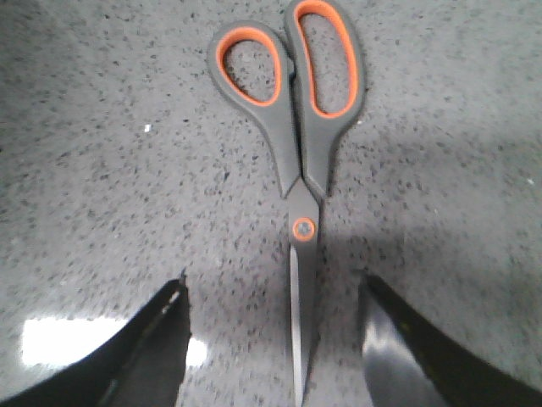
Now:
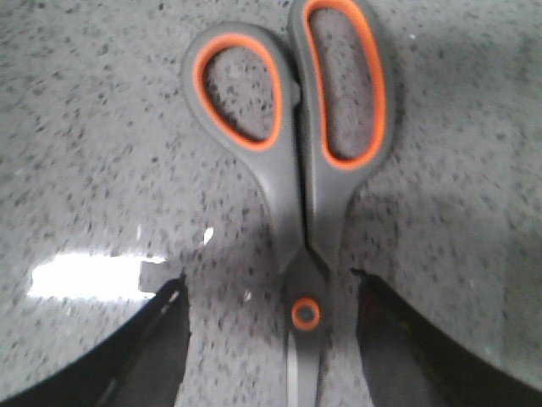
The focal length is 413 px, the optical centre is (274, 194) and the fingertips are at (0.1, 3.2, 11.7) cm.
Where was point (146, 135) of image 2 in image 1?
[180, 102]
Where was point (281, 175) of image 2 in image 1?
[281, 125]
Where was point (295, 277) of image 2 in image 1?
[294, 202]
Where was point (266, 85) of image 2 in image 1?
[269, 66]
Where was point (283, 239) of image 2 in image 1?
[285, 171]
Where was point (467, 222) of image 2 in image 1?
[427, 162]
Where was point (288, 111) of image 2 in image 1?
[285, 79]
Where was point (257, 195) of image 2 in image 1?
[264, 144]
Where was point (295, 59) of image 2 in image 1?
[290, 48]
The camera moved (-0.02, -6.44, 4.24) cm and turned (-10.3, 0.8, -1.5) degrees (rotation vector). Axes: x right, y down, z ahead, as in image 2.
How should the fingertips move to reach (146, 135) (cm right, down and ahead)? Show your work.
Same point in image 1: (180, 102)
Lens distortion: small
Without the rotation = (180, 102) rotated by (10.3, -0.8, 1.5) degrees = (172, 17)
Disparity in y = 17 − 135 = -118 px
Pixels from centre = 17 − 194 = -177 px
Depth = (focal length × move down − pixels from centre × move ahead) ÷ disparity = (413 × (-6.44) − (-177) × 4.24) ÷ (-118) = (-2659.72 − (-750.48)) ÷ (-118) = -1909.24 ÷ (-118) = 16.2 cm
Right of the camera = (x − centre x) × depth ÷ focal length = (146 − 274) × 16.2 ÷ 413 = -5.0 cm
Down from the camera = (y − centre y) × depth ÷ focal length = (135 − 194) × 16.2 ÷ 413 = -2.3 cm
From the fingertips = (right, down, depth) − fingertips = (-5.0, -2.3, 16.2) − (0.1, 3.2, 11.7) = (-5.1, -5.5, 4.5) cm
If I closed now, would that point be between the fingertips? no
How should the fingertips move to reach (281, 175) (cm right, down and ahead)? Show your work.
Same point in image 1: (281, 125)
Lens distortion: small
Without the rotation = (281, 125) rotated by (10.3, -0.8, 1.5) degrees = (278, 46)
Disparity in y = 46 − 175 = -129 px
Pixels from centre = 46 − 194 = -148 px
Depth = (focal length × move down − pixels from centre × move ahead) ÷ disparity = (413 × (-6.44) − (-148) × 4.24) ÷ (-129) = (-2659.72 − (-627.52)) ÷ (-129) = -2032.2 ÷ (-129) = 15.8 cm
Right of the camera = (x − centre x) × depth ÷ focal length = (281 − 274) × 15.8 ÷ 413 = 0.3 cm
Down from the camera = (y − centre y) × depth ÷ focal length = (175 − 194) × 15.8 ÷ 413 = -0.7 cm
From the fingertips = (right, down, depth) − fingertips = (0.3, -0.7, 15.8) − (0.1, 3.2, 11.7) = (0.2, -3.9, 4.1) cm
If I closed now, would that point be between the fingertips? no
